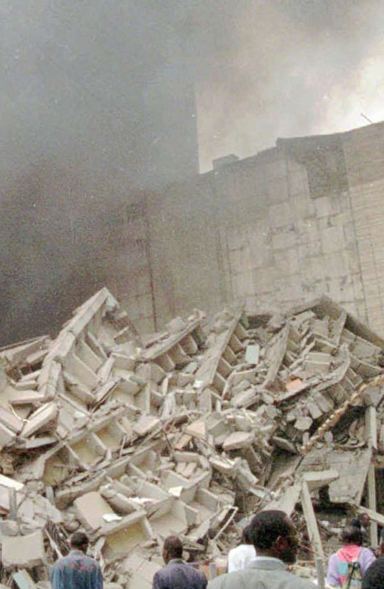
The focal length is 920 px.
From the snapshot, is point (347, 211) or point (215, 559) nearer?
point (215, 559)

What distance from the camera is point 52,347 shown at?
714 inches

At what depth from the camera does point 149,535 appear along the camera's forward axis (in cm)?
1383

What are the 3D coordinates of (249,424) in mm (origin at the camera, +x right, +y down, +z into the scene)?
(1048, 2389, 17390)

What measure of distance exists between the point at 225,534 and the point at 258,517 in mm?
12052

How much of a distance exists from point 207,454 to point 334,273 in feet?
33.2

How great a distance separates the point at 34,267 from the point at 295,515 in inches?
604

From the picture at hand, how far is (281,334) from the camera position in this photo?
21115 mm

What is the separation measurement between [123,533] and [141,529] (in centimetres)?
28

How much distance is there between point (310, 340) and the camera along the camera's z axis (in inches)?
855

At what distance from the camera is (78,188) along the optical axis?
97.5 feet

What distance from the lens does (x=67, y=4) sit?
89.7 ft

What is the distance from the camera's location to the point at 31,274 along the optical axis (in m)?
29.5

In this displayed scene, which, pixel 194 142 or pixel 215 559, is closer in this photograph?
pixel 215 559

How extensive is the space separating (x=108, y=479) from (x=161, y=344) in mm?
6132

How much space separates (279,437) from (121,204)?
43.8 feet

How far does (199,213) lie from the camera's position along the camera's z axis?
91.7 ft

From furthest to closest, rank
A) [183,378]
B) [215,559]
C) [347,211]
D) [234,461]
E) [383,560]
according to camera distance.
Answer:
[347,211]
[183,378]
[234,461]
[215,559]
[383,560]

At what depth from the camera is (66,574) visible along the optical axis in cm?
618

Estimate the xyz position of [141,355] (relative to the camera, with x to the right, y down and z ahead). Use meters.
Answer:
(-1.09, 1.31, 19.86)

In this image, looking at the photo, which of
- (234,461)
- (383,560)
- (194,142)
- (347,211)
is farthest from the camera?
(194,142)

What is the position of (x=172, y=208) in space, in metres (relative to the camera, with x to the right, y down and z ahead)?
(-0.61, -2.69, 28.66)

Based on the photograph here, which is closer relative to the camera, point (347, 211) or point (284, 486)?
point (284, 486)
